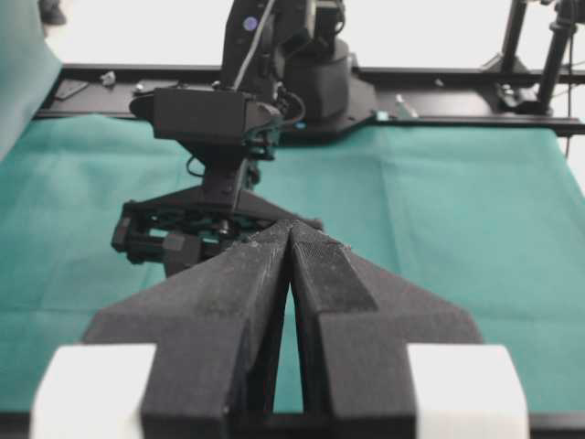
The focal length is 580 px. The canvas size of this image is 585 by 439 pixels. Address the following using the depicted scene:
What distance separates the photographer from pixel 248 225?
37.8 centimetres

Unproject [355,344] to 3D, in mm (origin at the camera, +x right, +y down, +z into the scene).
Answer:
(7, 12, 55)

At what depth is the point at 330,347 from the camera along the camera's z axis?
5.5 centimetres

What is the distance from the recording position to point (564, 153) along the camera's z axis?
683 mm

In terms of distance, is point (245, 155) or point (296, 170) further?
point (296, 170)

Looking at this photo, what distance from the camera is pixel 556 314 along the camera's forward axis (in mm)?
481

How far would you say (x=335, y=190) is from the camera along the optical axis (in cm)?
60.8

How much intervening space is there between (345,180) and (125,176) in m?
0.24

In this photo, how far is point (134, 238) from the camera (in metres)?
0.38

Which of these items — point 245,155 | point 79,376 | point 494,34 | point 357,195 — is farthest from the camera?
point 494,34

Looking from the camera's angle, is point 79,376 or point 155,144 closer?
point 79,376

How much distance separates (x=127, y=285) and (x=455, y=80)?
54.0cm

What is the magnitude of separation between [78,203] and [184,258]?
0.28 m

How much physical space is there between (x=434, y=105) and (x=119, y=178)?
16.13 inches

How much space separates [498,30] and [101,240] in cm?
67.5

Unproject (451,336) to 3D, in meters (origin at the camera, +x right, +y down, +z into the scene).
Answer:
(0.016, 0.012, 0.056)

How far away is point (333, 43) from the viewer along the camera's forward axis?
669 millimetres

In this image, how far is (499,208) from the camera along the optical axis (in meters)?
0.59

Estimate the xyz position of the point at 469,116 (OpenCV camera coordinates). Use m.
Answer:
(0.234, -0.124, 0.724)

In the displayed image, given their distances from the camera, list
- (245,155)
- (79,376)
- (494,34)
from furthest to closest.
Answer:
1. (494,34)
2. (245,155)
3. (79,376)

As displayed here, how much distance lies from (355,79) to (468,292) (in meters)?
0.39

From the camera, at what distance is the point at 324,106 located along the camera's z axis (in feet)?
2.25
